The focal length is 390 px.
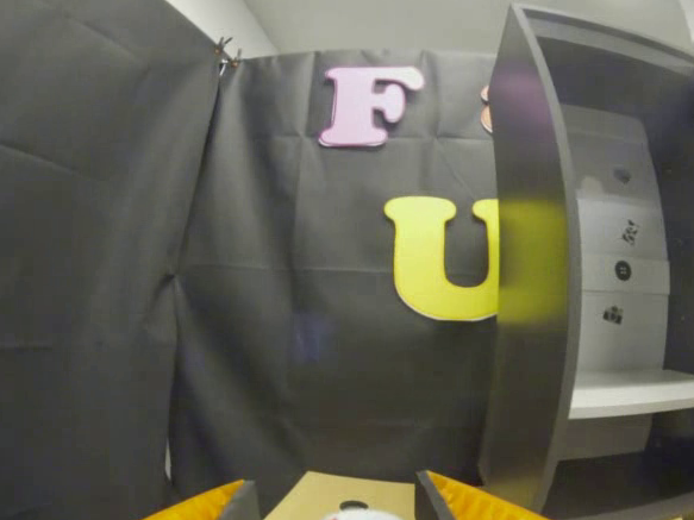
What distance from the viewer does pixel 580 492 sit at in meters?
0.409

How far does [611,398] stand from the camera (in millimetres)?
374

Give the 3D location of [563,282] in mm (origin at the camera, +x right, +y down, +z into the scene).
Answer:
(238, 24, 370)

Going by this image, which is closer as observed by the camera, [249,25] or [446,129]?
[446,129]

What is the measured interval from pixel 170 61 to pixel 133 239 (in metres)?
0.639

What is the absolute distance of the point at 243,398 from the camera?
0.884 metres

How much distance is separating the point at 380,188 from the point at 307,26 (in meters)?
2.340

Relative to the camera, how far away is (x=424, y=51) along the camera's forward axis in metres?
1.093

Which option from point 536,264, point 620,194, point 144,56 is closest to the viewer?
point 536,264

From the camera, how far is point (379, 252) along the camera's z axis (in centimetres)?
91.0

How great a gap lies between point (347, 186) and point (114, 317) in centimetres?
67.4

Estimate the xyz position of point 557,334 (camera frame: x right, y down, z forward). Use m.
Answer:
(0.236, 0.090, 0.370)

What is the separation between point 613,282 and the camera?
2.007 feet

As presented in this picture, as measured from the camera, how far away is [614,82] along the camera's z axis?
531 mm

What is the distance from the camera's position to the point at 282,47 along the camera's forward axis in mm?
2662

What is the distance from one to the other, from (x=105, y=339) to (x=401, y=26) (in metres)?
2.786

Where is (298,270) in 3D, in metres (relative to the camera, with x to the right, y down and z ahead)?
(-0.120, 0.029, 0.926)

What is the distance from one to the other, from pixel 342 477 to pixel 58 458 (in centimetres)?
66.3

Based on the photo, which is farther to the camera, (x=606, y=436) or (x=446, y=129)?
(x=446, y=129)

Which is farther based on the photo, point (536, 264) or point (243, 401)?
point (243, 401)

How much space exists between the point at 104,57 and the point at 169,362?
0.916 metres

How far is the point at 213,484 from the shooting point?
0.864 metres

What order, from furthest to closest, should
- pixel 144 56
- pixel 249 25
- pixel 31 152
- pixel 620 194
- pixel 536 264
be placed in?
pixel 249 25, pixel 144 56, pixel 620 194, pixel 31 152, pixel 536 264
